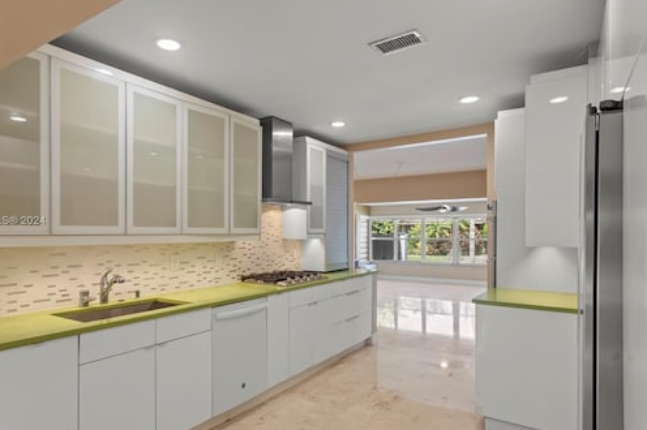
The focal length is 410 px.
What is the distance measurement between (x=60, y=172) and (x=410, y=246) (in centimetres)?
992

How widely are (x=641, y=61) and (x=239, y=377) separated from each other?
9.65 feet

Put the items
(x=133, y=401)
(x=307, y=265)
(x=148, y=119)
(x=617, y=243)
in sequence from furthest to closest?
(x=307, y=265), (x=148, y=119), (x=133, y=401), (x=617, y=243)

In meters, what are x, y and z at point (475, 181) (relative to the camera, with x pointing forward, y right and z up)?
(9.16, 3.25, 0.71)

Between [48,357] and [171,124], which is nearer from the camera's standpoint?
[48,357]

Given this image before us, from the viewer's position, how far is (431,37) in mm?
2470

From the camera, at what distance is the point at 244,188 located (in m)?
3.65

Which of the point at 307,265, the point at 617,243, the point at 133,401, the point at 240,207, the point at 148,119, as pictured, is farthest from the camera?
the point at 307,265

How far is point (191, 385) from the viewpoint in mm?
2653

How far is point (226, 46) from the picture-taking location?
8.26 feet

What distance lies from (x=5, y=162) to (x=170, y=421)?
1.78 m

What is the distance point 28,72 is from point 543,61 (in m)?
3.15

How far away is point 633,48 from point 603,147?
22cm

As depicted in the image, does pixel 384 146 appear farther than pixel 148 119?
Yes

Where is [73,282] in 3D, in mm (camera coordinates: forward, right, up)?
(2622, -1660, -446)

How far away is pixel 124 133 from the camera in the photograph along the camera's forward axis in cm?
262

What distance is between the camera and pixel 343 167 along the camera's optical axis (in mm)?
5372

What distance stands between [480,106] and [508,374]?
7.51 ft

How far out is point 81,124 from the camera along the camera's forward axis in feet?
7.82

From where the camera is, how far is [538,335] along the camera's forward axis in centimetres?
279

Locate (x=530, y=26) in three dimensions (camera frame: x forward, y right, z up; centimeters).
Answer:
(239, 114, 104)

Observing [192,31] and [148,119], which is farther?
[148,119]

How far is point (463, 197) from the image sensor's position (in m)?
9.22
